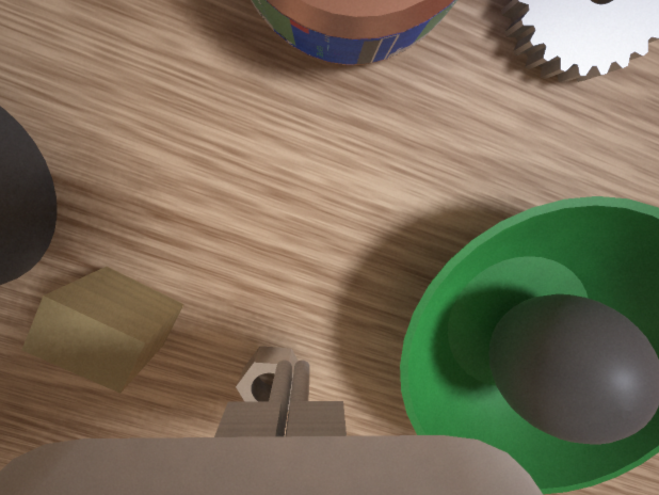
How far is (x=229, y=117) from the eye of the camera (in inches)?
5.19

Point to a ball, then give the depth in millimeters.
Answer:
(576, 369), 103 millimeters

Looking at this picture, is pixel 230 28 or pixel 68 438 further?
pixel 68 438

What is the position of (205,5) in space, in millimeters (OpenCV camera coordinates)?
(-45, -88, 122)

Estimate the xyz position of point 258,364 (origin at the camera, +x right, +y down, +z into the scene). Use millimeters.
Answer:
(-30, 50, 143)

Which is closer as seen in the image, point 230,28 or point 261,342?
point 230,28

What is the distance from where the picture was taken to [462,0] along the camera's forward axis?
0.123 meters

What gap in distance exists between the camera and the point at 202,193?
139 millimetres

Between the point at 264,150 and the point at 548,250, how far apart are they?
12.5 cm

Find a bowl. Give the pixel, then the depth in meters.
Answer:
(515,270), 0.145 meters

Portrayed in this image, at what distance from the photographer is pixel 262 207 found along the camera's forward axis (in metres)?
0.140

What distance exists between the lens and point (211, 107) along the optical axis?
0.131 metres

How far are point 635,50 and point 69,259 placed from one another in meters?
0.235

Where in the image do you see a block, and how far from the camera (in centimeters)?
[102,328], 11.6 centimeters

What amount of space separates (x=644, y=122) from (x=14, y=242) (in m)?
0.249

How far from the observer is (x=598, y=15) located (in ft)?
0.377

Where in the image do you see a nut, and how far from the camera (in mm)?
(260,366), 143 mm

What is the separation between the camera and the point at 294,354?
0.514 ft

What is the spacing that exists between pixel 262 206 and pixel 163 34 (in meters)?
0.072

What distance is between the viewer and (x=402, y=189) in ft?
0.457
